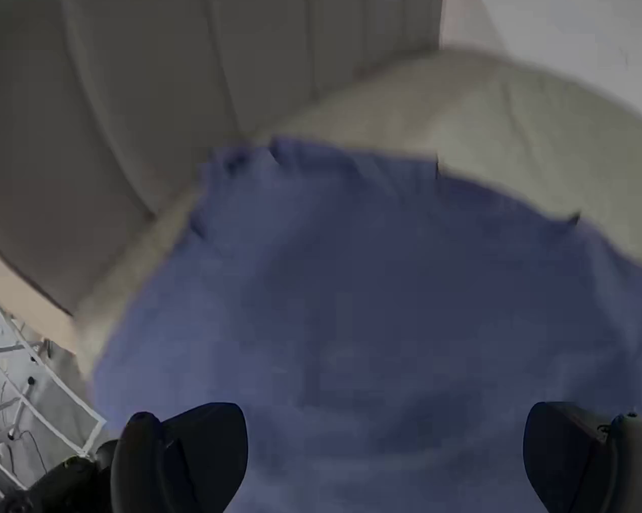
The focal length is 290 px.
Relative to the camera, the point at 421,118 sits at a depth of 30.1 centimeters.
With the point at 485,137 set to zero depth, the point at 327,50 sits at 18.2 centimeters.
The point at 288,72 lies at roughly 41.6 centimeters from the camera.
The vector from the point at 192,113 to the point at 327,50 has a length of 27.8 centimeters.
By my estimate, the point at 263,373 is 19.0 centimeters from the camera.
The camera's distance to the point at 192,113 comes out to 33.5 centimeters.
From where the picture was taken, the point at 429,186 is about 23.7 centimeters away.
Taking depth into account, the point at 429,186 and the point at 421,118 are 12.1 centimeters apart.
